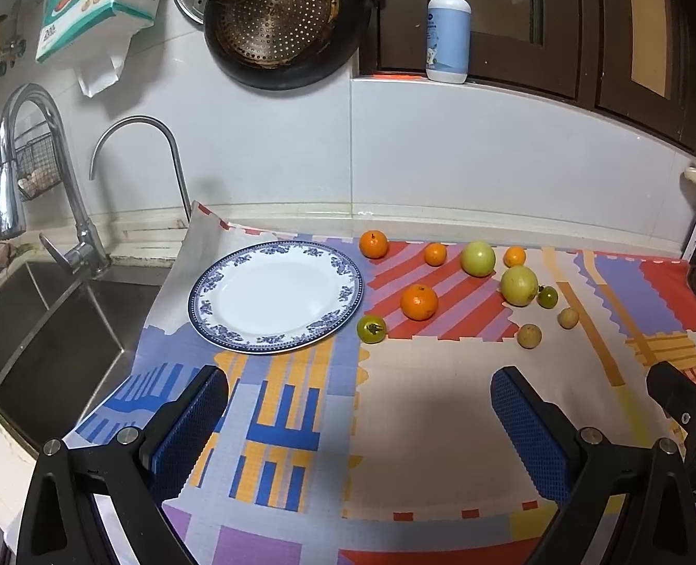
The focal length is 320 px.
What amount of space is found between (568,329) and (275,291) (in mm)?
376

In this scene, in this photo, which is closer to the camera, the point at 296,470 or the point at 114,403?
the point at 296,470

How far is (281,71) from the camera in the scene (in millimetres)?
334

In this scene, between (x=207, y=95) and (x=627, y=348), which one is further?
(x=207, y=95)

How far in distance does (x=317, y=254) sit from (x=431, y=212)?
0.183 m

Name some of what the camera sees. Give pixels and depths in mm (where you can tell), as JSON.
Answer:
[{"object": "pan", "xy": [286, 24], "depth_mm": 286}, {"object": "soap bottle", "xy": [447, 30], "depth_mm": 307}, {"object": "sink", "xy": [36, 340]}, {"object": "blue-rimmed white plate", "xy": [344, 299], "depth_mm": 372}]

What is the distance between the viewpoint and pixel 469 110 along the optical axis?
14.39 inches

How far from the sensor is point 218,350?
0.319 m

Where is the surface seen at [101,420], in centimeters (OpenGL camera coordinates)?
(-28.0, -15.6, -25.5)

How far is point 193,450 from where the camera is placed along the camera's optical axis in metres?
0.075

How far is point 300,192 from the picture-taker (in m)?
0.473

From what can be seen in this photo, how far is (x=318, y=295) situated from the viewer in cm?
39.0

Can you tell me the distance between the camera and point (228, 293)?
397 mm

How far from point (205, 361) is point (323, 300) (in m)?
0.155

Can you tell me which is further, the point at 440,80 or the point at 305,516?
the point at 440,80

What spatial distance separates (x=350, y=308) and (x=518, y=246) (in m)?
0.275

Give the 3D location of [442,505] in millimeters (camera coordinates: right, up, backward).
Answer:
(69, -167, -189)

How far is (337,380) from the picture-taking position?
292 millimetres
